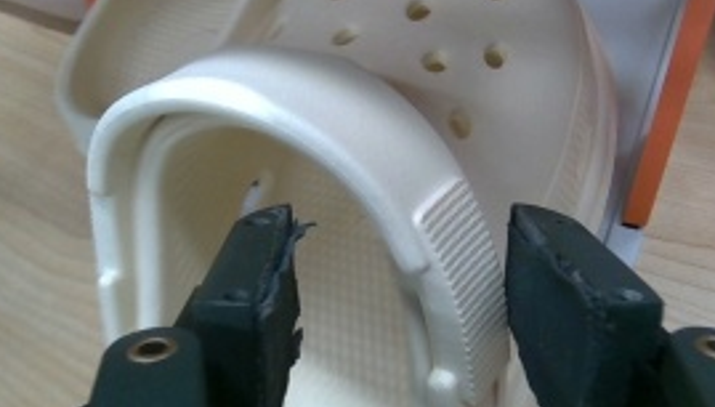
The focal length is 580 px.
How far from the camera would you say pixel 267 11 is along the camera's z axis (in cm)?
19.8

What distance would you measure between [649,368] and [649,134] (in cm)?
11.2

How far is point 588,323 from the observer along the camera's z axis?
0.070 m

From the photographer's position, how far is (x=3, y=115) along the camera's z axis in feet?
1.030

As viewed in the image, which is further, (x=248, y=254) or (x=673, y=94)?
(x=673, y=94)

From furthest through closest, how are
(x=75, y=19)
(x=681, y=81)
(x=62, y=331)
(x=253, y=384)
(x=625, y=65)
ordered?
(x=75, y=19)
(x=62, y=331)
(x=625, y=65)
(x=681, y=81)
(x=253, y=384)

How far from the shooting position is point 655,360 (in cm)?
7.1

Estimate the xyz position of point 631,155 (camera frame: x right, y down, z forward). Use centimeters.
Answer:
(9.0, -1.6, 19.0)

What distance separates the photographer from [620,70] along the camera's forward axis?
21.0cm

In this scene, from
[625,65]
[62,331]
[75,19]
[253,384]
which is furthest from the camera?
[75,19]

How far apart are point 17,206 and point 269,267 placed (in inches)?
9.69

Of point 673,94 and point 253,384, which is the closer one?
point 253,384

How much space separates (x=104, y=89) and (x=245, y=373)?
0.180 meters

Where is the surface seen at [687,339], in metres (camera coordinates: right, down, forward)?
(0.039, 0.016, 0.069)

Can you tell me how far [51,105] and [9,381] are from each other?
0.150 metres

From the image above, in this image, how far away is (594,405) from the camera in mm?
71

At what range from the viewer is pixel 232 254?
85 millimetres

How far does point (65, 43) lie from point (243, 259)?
31.0cm

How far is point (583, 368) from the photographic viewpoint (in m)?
0.071

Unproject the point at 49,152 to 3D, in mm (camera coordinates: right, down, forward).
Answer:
(-154, -25, 288)

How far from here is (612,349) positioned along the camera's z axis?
0.069m

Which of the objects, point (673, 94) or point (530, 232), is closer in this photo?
point (530, 232)
